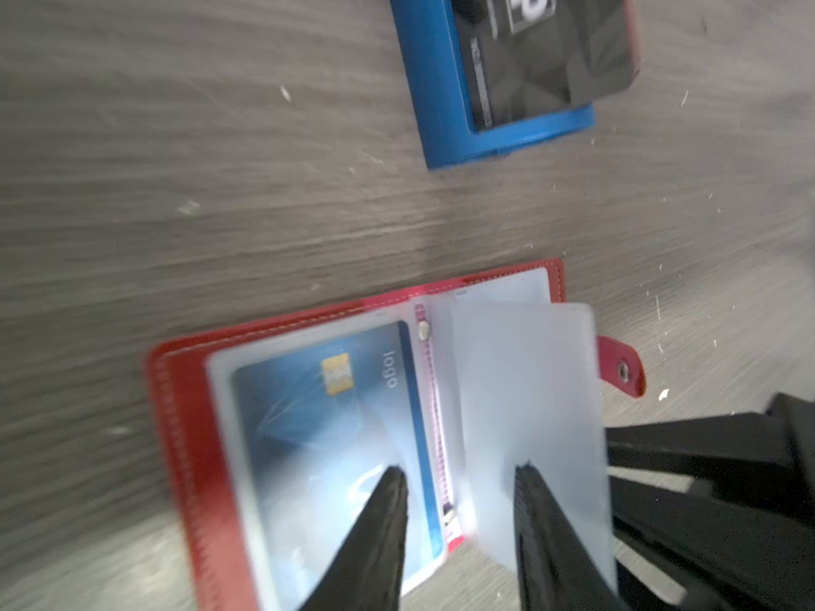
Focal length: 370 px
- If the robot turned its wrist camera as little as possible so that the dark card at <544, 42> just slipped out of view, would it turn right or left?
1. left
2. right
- 1
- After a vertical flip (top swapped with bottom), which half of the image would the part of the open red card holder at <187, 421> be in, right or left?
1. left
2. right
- 1
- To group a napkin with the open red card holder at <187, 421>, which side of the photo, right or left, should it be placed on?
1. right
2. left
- 2
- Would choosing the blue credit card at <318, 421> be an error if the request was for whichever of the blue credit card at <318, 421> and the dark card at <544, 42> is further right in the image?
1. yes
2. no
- 1
